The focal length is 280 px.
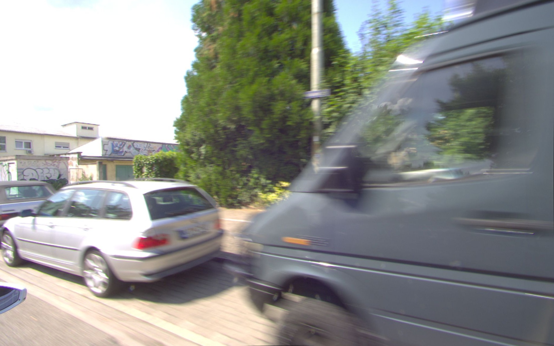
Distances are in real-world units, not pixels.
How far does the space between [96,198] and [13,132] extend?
1997 inches

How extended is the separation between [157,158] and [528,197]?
60.3 ft

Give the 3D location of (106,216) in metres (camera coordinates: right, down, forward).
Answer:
(-2.24, 0.49, 3.71)

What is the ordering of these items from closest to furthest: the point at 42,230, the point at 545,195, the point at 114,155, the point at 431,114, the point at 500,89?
the point at 545,195 → the point at 500,89 → the point at 431,114 → the point at 42,230 → the point at 114,155

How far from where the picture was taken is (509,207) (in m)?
1.25

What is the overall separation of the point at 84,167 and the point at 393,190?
85.6 ft

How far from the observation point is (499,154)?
261cm

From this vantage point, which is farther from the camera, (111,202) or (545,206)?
(111,202)

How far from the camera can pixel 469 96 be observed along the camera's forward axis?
2.69 metres

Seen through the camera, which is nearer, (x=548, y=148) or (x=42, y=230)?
(x=548, y=148)

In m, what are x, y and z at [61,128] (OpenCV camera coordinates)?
(-37.44, -8.35, 49.23)

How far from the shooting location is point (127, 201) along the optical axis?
396cm

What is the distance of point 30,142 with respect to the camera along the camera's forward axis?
42527 millimetres

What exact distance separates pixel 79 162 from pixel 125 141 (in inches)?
338

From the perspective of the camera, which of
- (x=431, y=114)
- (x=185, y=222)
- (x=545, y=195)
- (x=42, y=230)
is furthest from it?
(x=42, y=230)

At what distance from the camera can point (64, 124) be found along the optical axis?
1959 inches

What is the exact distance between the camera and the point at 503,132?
257 cm

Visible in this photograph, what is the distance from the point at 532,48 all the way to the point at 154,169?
18.5m

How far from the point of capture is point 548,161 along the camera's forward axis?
1190 mm

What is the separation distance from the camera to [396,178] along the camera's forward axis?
60.0 inches

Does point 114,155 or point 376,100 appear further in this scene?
point 114,155

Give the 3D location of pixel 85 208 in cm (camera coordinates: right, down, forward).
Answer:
(-285, 43, 422)

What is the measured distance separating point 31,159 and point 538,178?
25.5 metres
